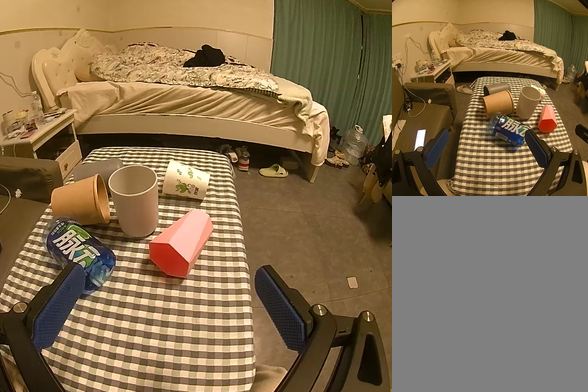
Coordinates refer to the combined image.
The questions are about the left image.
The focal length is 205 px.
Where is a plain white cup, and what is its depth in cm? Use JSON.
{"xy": [135, 203], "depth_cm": 27.6}
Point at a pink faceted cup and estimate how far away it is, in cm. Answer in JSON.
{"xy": [182, 243], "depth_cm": 25.7}
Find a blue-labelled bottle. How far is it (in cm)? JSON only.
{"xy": [80, 251], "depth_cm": 23.8}
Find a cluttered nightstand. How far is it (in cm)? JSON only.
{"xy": [45, 135], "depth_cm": 92.4}
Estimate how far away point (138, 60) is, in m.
1.404
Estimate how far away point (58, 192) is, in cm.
30.9
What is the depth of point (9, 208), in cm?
67.2
